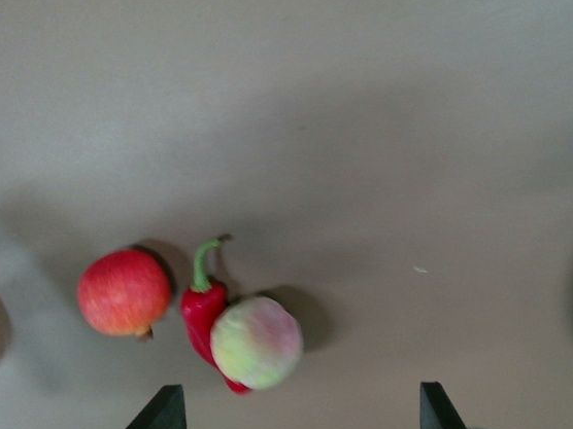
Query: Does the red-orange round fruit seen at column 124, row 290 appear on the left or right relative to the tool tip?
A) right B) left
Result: B
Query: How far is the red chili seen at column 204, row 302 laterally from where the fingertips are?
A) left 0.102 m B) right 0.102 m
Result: A
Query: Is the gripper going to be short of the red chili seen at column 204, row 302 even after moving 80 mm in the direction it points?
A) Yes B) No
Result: A
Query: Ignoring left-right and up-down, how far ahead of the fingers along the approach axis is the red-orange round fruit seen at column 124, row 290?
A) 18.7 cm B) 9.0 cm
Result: A
